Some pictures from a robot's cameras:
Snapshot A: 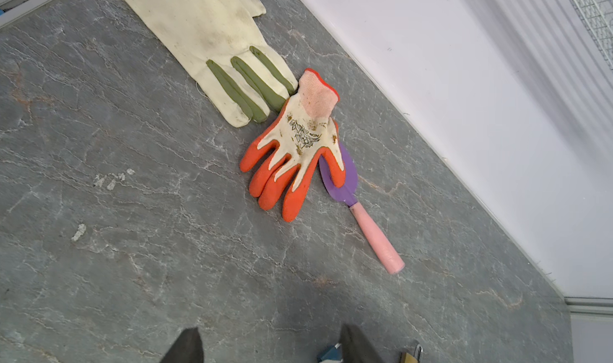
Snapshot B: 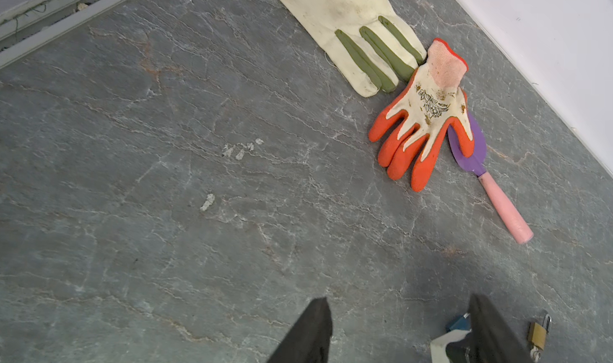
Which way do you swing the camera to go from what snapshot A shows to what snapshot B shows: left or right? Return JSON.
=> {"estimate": "left"}
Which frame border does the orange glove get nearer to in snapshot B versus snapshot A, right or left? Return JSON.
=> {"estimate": "right"}
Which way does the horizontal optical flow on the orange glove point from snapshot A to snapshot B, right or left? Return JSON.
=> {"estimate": "right"}
